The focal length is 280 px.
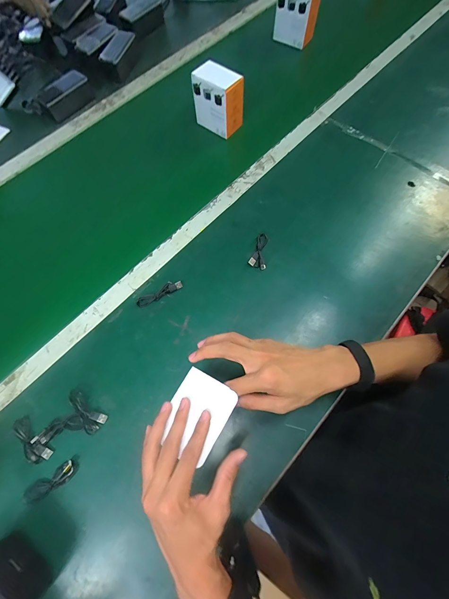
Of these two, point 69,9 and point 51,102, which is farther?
point 69,9

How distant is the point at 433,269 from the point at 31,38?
114.0cm

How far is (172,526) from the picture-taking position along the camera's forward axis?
273 mm

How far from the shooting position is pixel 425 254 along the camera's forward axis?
21.17 inches

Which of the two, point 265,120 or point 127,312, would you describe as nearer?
point 127,312

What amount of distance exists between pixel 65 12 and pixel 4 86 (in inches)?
11.29

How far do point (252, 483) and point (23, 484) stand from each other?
33.9 centimetres

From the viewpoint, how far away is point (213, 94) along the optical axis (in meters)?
0.61

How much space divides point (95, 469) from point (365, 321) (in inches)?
19.94

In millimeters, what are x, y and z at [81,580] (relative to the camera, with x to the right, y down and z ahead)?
(-192, 376, 374)

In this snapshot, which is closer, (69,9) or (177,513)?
(177,513)

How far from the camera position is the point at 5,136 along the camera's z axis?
684 mm

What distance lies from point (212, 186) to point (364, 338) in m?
0.72

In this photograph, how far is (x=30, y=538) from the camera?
383mm

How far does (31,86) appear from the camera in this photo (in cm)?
82.7

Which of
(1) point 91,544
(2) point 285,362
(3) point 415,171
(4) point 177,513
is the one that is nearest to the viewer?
(4) point 177,513

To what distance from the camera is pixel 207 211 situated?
600 mm

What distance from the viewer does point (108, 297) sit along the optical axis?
0.53 metres

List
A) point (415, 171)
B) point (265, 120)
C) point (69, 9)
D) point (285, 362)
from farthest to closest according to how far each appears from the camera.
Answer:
1. point (265, 120)
2. point (69, 9)
3. point (415, 171)
4. point (285, 362)

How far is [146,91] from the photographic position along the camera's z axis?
2.557 ft

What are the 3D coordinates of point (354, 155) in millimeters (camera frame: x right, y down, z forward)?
(312, -344, 668)

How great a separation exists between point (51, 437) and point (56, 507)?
9.4 centimetres

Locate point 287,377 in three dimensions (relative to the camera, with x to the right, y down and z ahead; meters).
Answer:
(0.075, 0.093, 0.332)
